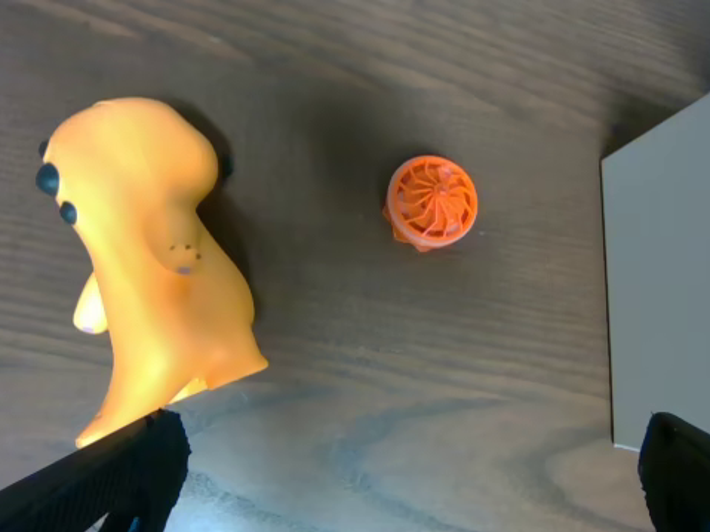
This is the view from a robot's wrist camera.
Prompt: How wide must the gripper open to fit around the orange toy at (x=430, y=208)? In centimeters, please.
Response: about 5.2 centimeters

